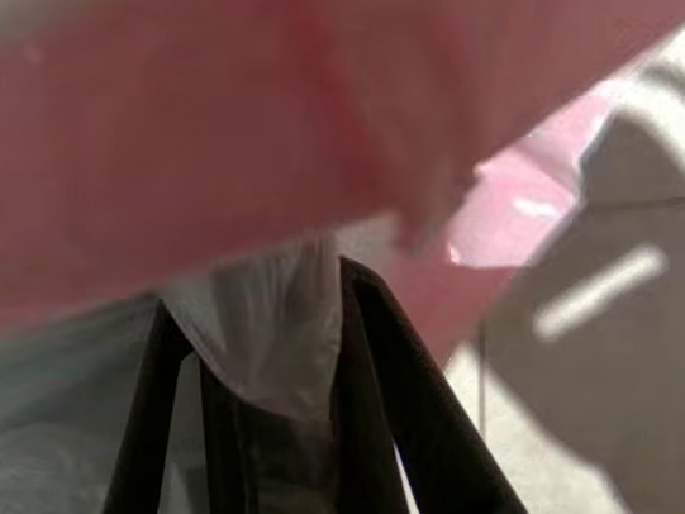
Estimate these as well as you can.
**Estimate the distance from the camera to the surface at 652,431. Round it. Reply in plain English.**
The surface at 652,431 is at a depth of 16 inches.

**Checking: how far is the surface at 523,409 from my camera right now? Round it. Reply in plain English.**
As far as I can tell, the surface at 523,409 is 16 inches from the camera.

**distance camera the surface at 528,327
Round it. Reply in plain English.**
The depth at the surface at 528,327 is 16 inches.

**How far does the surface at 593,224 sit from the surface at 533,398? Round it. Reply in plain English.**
The surface at 533,398 and the surface at 593,224 sit about 4 inches from each other.

